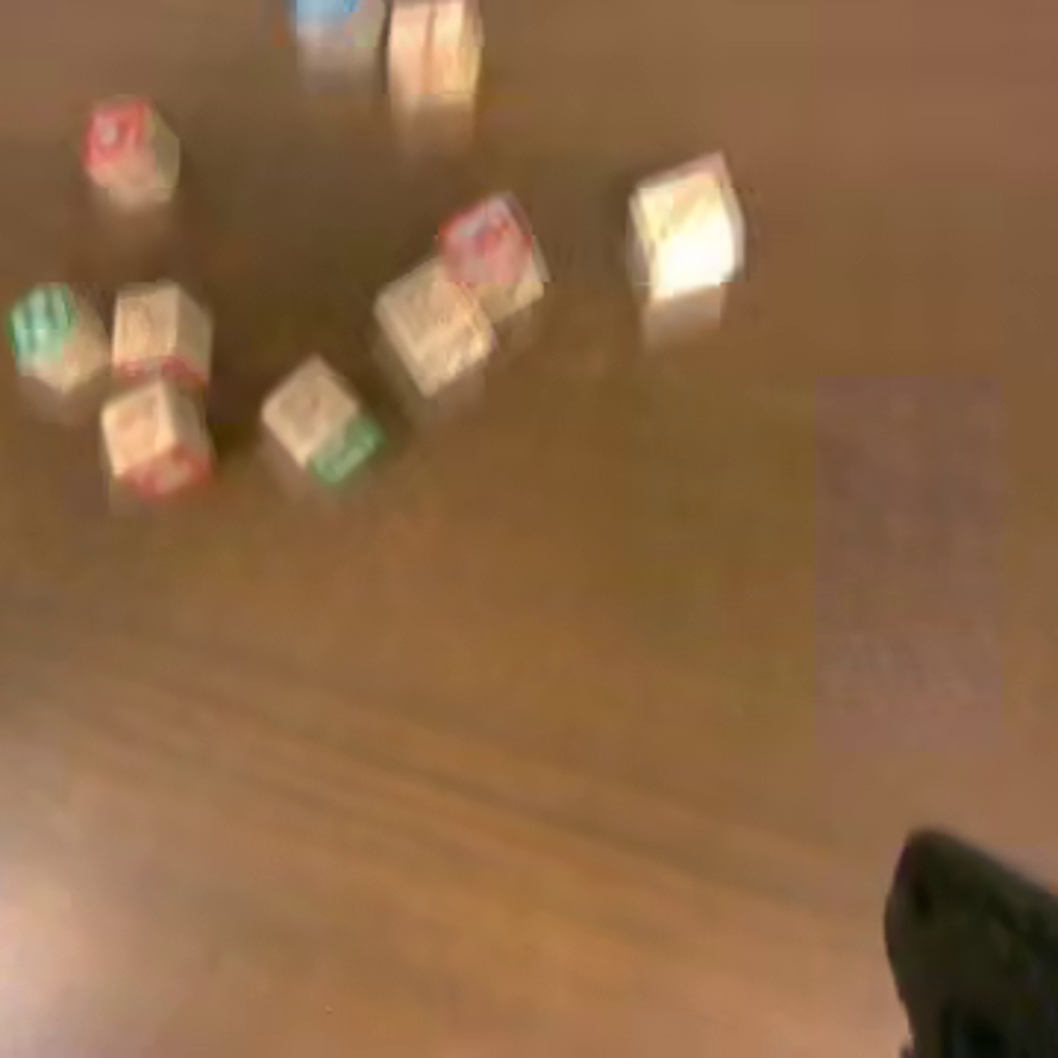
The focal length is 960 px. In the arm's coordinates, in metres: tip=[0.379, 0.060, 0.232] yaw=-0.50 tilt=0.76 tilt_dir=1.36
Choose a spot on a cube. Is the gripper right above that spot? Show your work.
Cube: pixel (160, 324)
Going straight down, the gripper lands at: (625, 835)
Offset right in the image ≈ -0.175 m
Offset up in the image ≈ 0.198 m
Image right, in the arm's axes = (cos(yaw), sin(yaw)) = (cos(-0.50), sin(-0.50)) = (0.878, -0.479)
Image up, in the arm's axes = (-sin(yaw), cos(yaw)) = (0.479, 0.878)
Move = offset right · image right + offset up · image up = -0.175 · (0.878, -0.479) + 0.198 · (0.479, 0.878) = (-0.059, 0.258) m
New position = tip + move = (0.379, 0.060) + (-0.059, 0.258) = (0.320, 0.318) m
Length of the move = √((-0.059)² + 0.258²) = 0.265 m
Lined up (within 0.02 m)? 0.265 ≥ 0.02, so no
